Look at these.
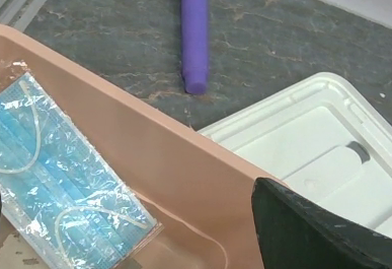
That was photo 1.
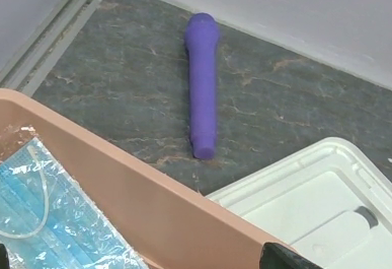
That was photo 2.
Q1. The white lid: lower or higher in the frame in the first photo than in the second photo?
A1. higher

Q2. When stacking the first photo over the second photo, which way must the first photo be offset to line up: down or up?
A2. down

